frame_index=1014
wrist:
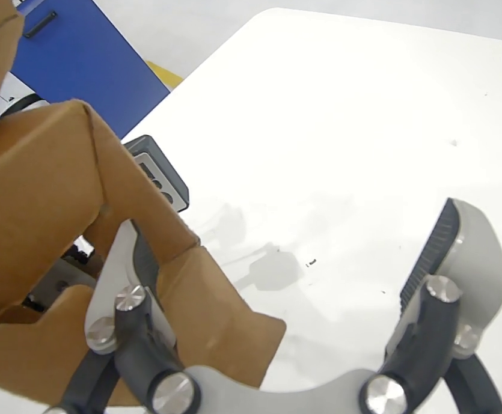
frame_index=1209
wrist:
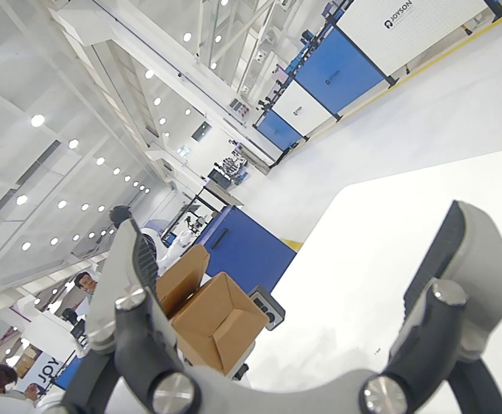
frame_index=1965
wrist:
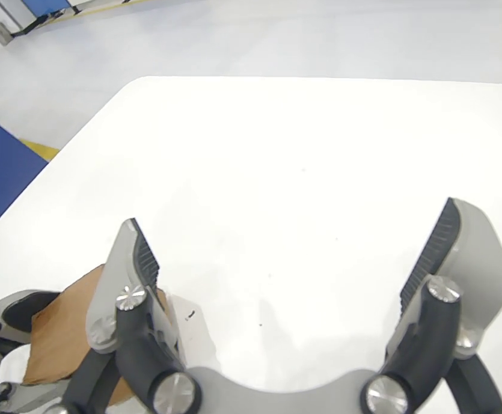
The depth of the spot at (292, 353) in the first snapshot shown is 0.27 meters.
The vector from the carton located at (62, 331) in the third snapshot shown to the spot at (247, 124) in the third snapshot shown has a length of 0.35 meters.
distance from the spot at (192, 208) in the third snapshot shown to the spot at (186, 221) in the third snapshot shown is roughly 0.02 meters
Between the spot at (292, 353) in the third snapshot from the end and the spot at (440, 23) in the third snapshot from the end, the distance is 1.76 meters.
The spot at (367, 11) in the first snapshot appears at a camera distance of 1.62 meters.
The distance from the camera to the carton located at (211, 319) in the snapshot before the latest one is 0.32 meters.
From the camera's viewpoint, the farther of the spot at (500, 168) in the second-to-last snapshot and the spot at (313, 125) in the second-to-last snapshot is the spot at (313, 125) in the second-to-last snapshot.
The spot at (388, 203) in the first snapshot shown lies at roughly 0.30 meters from the camera.
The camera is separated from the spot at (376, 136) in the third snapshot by 0.35 meters.
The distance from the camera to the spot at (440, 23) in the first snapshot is 1.33 meters.
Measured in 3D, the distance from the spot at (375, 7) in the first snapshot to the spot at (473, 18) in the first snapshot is 0.55 meters.
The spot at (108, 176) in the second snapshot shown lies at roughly 6.80 meters from the camera.
